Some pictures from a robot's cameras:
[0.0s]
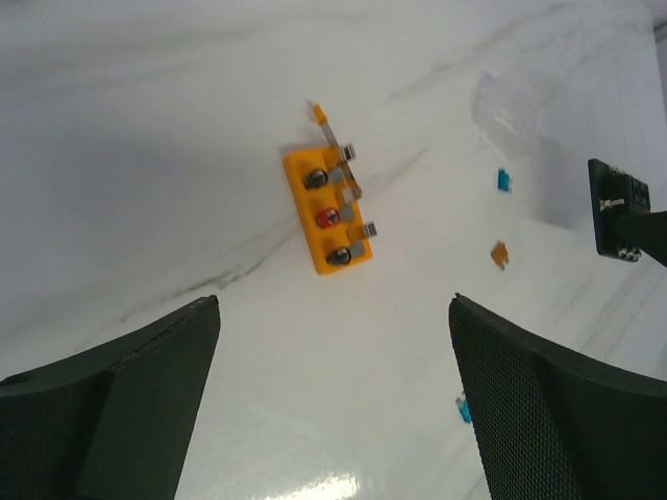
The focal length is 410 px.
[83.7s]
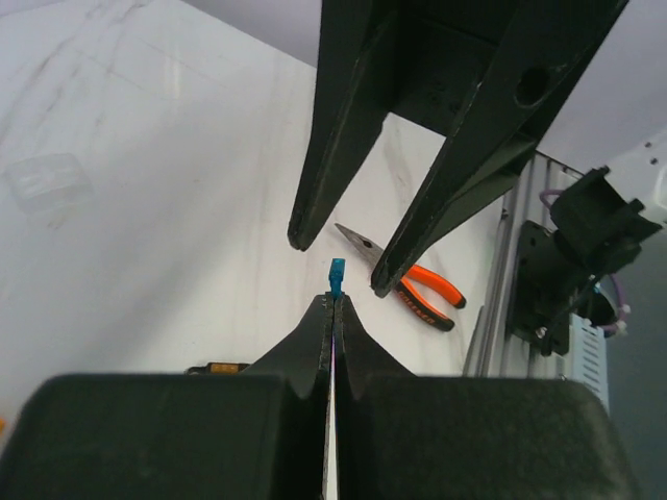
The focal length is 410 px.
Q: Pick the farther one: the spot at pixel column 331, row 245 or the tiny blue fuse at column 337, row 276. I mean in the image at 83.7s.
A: spot at pixel column 331, row 245
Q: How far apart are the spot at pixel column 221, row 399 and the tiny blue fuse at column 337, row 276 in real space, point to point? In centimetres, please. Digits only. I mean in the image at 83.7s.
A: 11.3
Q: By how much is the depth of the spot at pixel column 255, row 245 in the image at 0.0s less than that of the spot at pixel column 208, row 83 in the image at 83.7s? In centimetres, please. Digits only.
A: 33.9
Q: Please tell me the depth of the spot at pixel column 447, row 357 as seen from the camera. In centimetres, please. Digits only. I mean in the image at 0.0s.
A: 30.4
